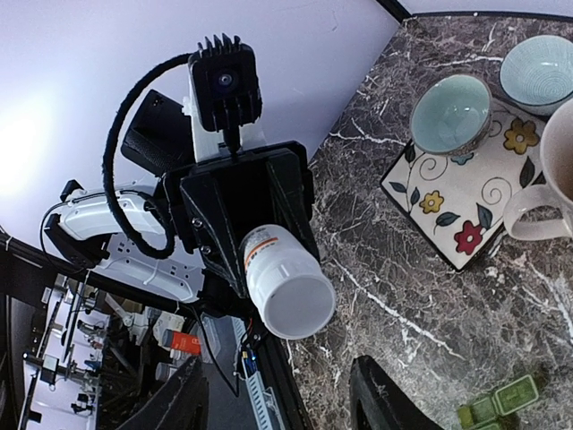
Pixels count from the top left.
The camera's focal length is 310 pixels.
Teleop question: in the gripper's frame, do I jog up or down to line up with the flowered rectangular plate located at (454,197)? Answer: In the gripper frame, pointing straight at the flowered rectangular plate located at (454,197) requires the gripper to move down.
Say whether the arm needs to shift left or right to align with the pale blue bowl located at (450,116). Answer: It's right for the pale blue bowl located at (450,116).
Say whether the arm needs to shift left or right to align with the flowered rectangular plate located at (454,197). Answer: It's right for the flowered rectangular plate located at (454,197).
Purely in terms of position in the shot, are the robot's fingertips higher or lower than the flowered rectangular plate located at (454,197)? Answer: In the shot, the robot's fingertips appear lower than the flowered rectangular plate located at (454,197).
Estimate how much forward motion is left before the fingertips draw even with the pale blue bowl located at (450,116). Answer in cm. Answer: 30.7 cm from the fingertips.
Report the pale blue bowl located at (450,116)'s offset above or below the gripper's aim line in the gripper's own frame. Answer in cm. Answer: For the arm to point straight at the pale blue bowl located at (450,116), its up/down shift in gripper coordinates is 5.7 cm up.
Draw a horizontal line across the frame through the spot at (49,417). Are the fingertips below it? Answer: No.
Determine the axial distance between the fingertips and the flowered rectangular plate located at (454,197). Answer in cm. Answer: Something like 25.7 cm.
